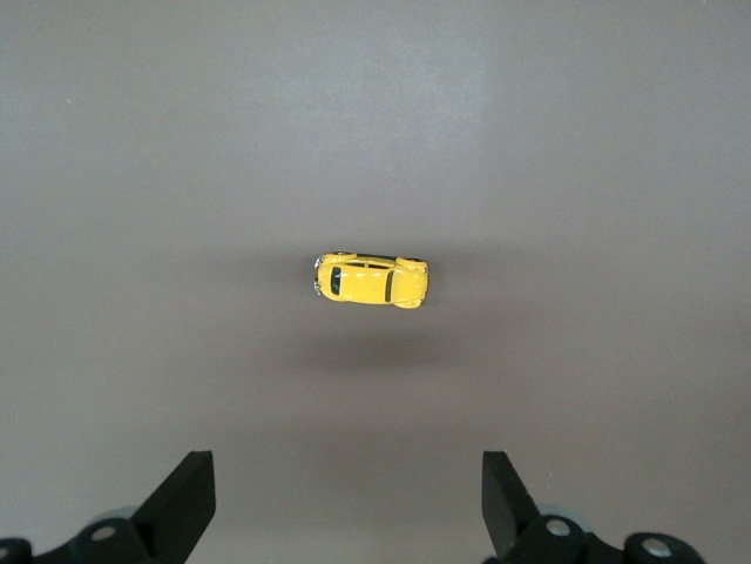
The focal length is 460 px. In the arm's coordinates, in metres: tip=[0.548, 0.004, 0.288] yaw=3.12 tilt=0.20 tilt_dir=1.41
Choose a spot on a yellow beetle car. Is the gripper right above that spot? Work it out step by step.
Yellow beetle car: at (347, 276)
Where the gripper would land: (375, 275)
Offset right in the picture ≈ -0.025 m
Offset up in the picture ≈ -0.001 m
Picture right, in the arm's axes = (cos(yaw), sin(yaw)) = (cos(3.12), sin(3.12)) = (-1.000, 0.022)
Picture up, in the arm's axes = (-sin(yaw), cos(yaw)) = (-0.022, -1.000)
Move = offset right × picture right + offset up × picture up = -0.025 × (-1.000, 0.022) + (-0.001) × (-0.022, -1.000) = (0.025, 0.000) m
New position = tip + move = (0.548, 0.004) + (0.025, 0.000) = (0.573, 0.004) m
Distance to move = √(0.025² + 0.000²) = 0.025 m
Lined up (within 0.02 m)? 0.025 ≥ 0.02, so no
